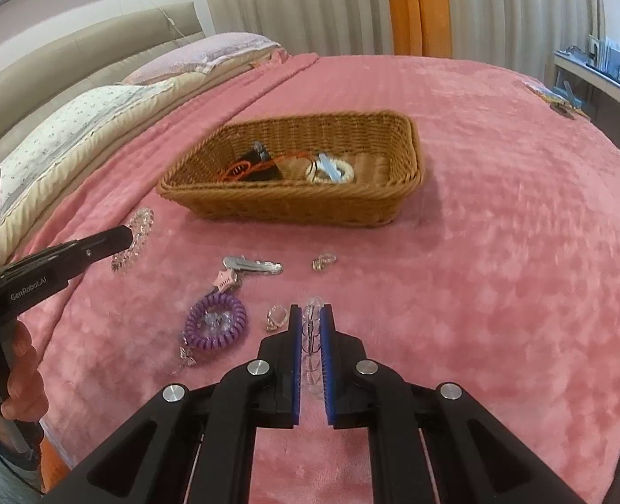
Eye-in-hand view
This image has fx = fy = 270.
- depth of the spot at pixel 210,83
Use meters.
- I'd say 0.759 meters.
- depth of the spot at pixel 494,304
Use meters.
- I'd say 0.177 meters.
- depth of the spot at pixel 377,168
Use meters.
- I'd say 0.315 meters.
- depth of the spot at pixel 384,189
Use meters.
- I'd say 0.199 meters.
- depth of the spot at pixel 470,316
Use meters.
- I'd say 0.176 meters.
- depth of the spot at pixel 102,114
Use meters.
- I'd say 0.472 meters.
